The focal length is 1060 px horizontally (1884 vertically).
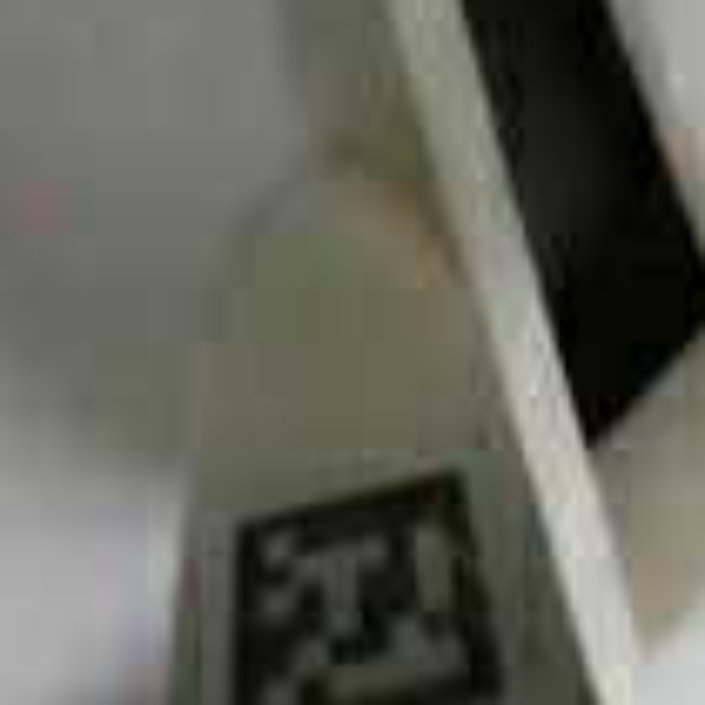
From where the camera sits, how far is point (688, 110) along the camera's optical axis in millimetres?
108

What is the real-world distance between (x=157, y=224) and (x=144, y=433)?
15 millimetres

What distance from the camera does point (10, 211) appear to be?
0.400ft

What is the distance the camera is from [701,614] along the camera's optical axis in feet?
0.392

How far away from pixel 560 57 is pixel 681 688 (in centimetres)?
4.5

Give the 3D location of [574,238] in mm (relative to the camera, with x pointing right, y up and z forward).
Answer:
(29, 8, 138)

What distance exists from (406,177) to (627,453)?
0.036m

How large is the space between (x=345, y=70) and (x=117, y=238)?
0.095 ft

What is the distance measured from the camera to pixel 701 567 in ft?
0.394

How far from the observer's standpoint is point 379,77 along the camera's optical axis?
0.119 meters

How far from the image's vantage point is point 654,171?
0.137 meters

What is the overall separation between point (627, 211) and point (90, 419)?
2.73 inches

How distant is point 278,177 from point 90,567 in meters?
0.037

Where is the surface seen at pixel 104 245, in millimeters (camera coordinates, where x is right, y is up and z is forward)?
(-29, 7, 123)

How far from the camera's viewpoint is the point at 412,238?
0.116 m

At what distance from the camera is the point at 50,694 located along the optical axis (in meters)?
0.134

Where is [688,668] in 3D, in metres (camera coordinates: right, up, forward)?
(0.037, -0.020, 0.121)

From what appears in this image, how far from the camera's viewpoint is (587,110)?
135mm
